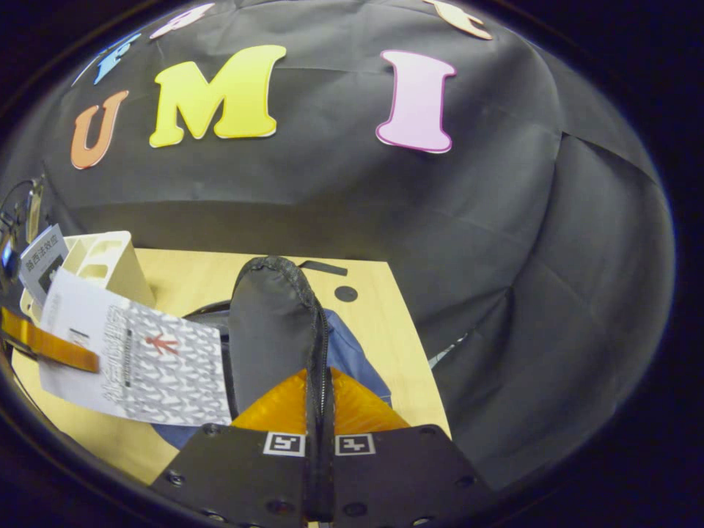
Query: How much distance separates the camera from pixel column 233, row 136? (Unit: cm) Return JSON.
Result: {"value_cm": 44}
Query: Can you tell how far pixel column 366, row 402 is from the camera? (Unit: cm) Return JSON.
Result: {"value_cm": 10}
Query: What is the depth value of the schoolbag @ column 358, row 352? (Unit: cm) Return JSON.
Result: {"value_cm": 36}
Query: What distance separates the schoolbag @ column 358, row 352 from the desk @ column 191, row 275? (Unit: cm) Return JSON.
Result: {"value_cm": 49}
Query: Report the depth difference of pixel column 172, row 273 with respect to pixel column 192, row 146. (Unit: cm) Return JSON.
Result: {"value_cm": 10}
